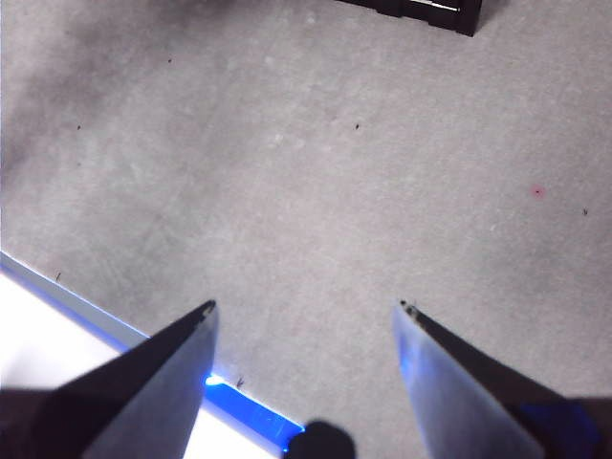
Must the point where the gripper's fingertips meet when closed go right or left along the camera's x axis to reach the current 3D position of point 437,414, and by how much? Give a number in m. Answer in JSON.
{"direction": "right", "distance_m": 0.030}

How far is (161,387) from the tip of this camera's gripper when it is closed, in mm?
55

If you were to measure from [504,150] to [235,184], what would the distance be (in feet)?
0.785

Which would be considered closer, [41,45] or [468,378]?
[468,378]

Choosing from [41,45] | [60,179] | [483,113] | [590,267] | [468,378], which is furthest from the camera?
[41,45]

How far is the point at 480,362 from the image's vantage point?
0.094 m

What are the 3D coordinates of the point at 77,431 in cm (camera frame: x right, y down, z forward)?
(-3.4, 2.9, 6.2)

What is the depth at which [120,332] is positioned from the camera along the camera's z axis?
0.410m

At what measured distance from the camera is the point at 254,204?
402mm

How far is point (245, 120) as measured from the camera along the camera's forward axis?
0.420m

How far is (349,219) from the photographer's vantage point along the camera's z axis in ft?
1.245

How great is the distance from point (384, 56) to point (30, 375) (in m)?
0.461

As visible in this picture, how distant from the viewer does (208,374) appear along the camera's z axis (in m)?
0.119

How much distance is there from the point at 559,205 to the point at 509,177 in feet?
0.142

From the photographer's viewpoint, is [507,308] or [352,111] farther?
[352,111]

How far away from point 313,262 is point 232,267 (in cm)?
7.6

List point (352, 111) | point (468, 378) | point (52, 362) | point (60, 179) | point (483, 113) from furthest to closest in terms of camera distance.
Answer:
point (60, 179), point (52, 362), point (352, 111), point (483, 113), point (468, 378)

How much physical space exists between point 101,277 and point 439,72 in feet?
1.223

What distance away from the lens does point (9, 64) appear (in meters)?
0.506

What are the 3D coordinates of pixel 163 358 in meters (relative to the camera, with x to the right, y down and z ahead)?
(-0.032, 0.027, 0.091)

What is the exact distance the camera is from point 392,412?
343mm

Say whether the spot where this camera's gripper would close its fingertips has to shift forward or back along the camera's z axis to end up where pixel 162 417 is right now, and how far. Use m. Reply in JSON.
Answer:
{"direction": "back", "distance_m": 0.043}

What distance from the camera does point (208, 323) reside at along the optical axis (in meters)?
0.116

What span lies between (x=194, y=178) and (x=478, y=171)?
261 mm

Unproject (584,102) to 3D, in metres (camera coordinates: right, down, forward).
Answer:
(0.220, -0.102, 0.352)

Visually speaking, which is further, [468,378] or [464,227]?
[464,227]

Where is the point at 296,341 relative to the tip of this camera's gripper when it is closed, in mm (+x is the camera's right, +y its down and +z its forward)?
(-14, 72, 237)
